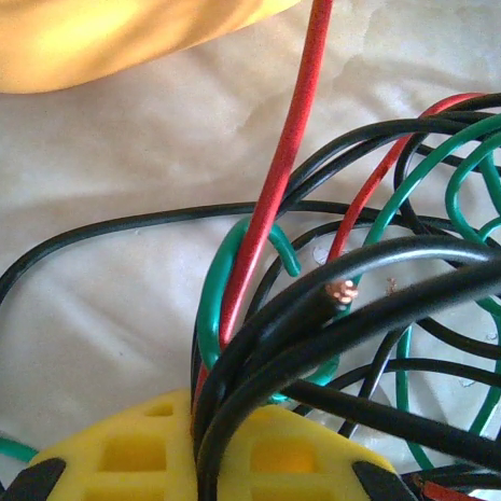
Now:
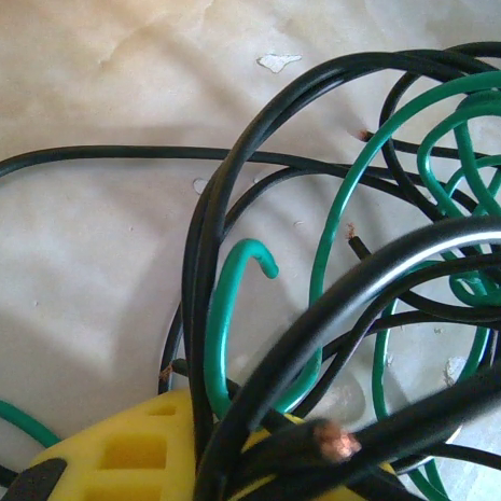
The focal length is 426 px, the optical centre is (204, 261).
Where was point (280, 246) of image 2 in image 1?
hidden
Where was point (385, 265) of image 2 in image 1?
on the gripper
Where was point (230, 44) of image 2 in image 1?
[353, 115]
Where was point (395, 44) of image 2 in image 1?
out of view
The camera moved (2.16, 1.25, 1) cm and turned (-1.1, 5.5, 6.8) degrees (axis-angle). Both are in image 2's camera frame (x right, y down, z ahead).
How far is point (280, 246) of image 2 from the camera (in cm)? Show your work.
Same point in image 1: hidden, so can't triangulate
Depth: about 12.0 cm
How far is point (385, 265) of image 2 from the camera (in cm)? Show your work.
Same point in image 1: it moves with the camera, so can't triangulate
Depth: about 4.5 cm
